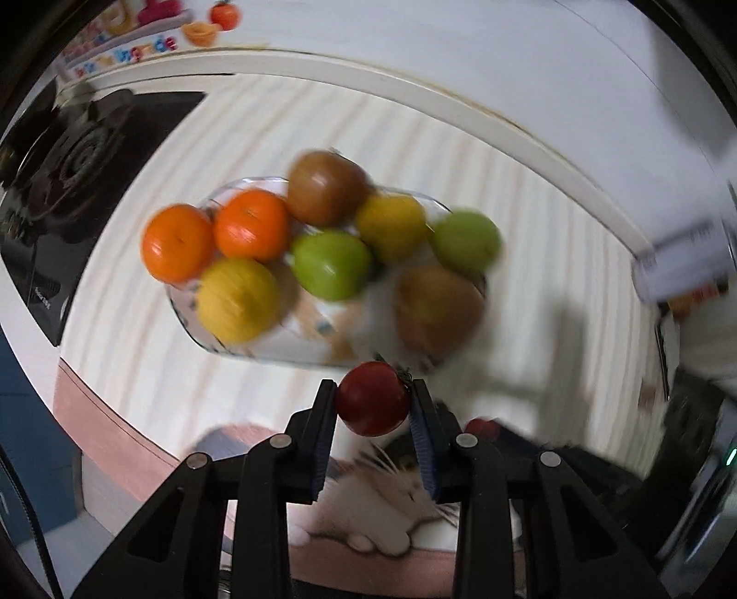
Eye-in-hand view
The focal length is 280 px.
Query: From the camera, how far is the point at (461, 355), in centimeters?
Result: Roughly 25.6 cm
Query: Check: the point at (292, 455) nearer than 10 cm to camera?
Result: Yes
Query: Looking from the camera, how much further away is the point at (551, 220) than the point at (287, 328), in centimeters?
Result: Roughly 7.8 cm
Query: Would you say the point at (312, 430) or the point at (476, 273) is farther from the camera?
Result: The point at (476, 273)
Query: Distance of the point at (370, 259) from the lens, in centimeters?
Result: Roughly 21.1 cm
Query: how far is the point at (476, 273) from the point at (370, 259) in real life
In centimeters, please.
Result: Roughly 8.6 cm
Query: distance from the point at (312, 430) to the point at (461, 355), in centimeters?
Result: Roughly 20.3 cm
